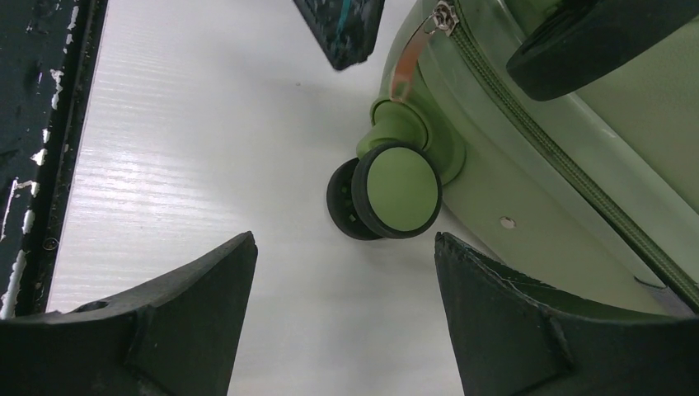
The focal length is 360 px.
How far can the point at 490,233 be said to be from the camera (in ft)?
0.761

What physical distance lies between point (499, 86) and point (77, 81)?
0.223 metres

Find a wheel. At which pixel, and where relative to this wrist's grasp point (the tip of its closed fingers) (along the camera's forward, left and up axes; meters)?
(396,191), offset (0.044, -0.028, 0.021)

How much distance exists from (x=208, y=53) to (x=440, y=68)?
0.512 feet

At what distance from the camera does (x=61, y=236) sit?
17.6 cm

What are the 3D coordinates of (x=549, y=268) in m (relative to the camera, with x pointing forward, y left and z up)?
(0.217, -0.123, -0.042)

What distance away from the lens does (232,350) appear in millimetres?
118

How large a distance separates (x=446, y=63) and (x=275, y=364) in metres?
0.176

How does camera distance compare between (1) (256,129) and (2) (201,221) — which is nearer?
(2) (201,221)

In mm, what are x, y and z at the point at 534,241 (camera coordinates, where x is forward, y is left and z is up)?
(210, -111, -25)

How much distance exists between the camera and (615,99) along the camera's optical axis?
13.5cm

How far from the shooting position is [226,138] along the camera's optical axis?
0.726 ft

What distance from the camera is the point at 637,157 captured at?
0.455 feet

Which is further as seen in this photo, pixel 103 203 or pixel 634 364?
pixel 103 203

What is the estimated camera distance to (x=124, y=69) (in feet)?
0.694

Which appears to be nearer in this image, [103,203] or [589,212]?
[589,212]

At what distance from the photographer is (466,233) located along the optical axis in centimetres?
26.5

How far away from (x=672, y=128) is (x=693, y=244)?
53mm
